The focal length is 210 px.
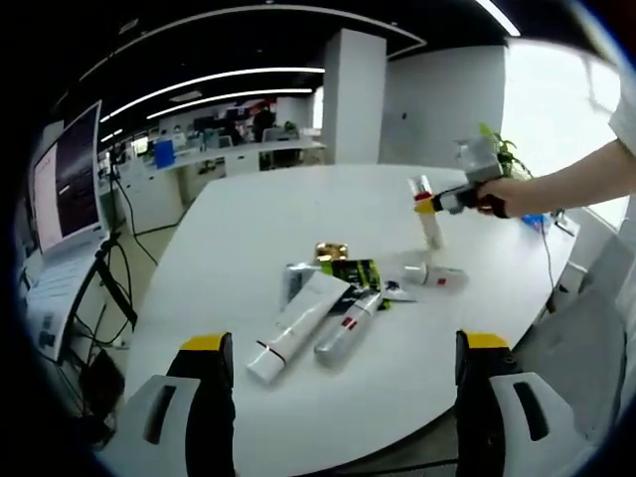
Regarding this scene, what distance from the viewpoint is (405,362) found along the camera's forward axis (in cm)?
21.9

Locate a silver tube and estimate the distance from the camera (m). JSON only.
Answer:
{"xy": [349, 329], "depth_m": 0.230}

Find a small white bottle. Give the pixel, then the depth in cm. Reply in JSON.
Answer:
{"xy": [434, 275], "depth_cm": 32.3}

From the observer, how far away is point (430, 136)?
2.505m

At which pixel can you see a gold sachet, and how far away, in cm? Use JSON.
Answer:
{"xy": [332, 249], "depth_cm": 41.8}

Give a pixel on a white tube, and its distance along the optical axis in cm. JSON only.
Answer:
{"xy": [296, 329], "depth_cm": 23.0}

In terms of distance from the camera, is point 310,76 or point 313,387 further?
point 310,76

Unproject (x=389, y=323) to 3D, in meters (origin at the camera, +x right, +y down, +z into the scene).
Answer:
(0.070, 0.109, 0.272)

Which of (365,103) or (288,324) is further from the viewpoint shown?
(365,103)

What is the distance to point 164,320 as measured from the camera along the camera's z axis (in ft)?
0.762

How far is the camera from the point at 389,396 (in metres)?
0.182

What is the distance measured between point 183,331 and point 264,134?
378.1cm

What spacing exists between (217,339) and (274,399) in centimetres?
14.4

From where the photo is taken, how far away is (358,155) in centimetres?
281.2

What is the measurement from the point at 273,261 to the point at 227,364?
308mm

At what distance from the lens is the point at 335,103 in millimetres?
2311

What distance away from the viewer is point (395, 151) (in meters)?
3.222

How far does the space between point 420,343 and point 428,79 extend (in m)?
3.363

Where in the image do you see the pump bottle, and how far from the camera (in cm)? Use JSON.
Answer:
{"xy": [427, 218], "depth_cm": 37.7}

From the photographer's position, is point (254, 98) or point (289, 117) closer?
point (254, 98)

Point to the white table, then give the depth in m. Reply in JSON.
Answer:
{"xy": [248, 229], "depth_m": 0.488}

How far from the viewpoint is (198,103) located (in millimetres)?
3492

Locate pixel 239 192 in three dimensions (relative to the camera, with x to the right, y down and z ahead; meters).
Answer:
(-0.382, -0.205, 0.739)
